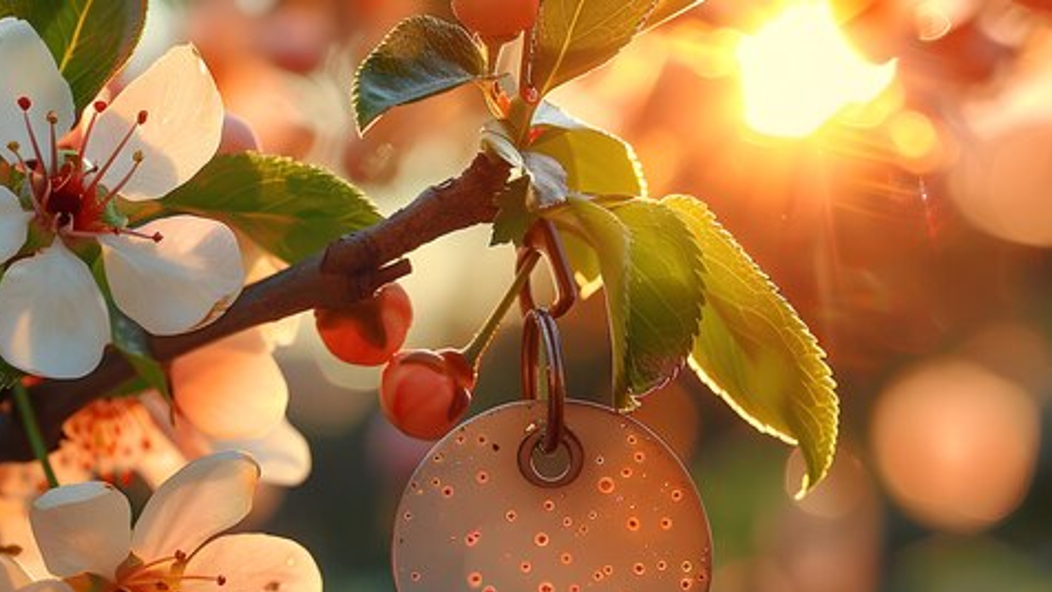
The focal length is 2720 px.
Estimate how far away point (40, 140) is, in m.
0.270
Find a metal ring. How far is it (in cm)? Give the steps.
Pixel: (553, 374)
Edges: (535, 310), (555, 451)
Size in pixels = sqrt((555 - 535)^2 + (451 - 310)^2) = 142 px
Physical size: about 1.4 cm
Distance from the camera = focal length * physical size / size in pixels = 2720 * 1.4 / 142 = 26.8 cm
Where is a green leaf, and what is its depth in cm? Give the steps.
Pixel: (761, 347)
Edges: (679, 195), (825, 473)
Size in pixels = sqrt((825 - 679)^2 + (473 - 195)^2) = 314 px
Physical size: about 3.0 cm
Distance from the camera = focal length * physical size / size in pixels = 2720 * 3.0 / 314 = 26.0 cm
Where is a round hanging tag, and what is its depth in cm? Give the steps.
Pixel: (551, 555)
Edges: (394, 546), (710, 564)
Size in pixels = sqrt((710 - 394)^2 + (564 - 546)^2) = 317 px
Physical size: about 3.1 cm
Distance from the camera = focal length * physical size / size in pixels = 2720 * 3.1 / 317 = 26.6 cm
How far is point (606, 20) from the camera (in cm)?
26.2
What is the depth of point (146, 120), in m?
0.272
